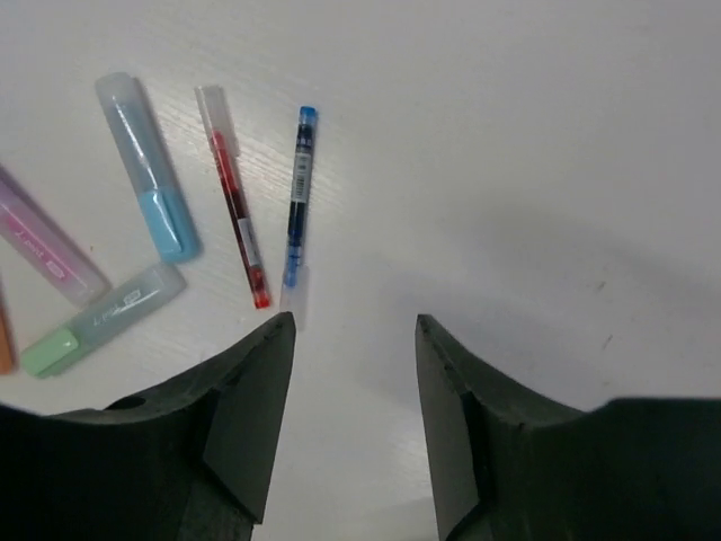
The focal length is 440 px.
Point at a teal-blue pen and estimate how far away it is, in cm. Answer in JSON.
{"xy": [126, 109], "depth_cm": 26.9}
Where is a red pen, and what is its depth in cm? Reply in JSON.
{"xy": [211, 98], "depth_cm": 27.4}
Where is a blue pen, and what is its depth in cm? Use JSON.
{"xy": [294, 292], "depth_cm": 28.9}
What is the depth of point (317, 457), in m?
0.302
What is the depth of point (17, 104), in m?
0.277
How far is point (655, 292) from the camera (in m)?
0.286
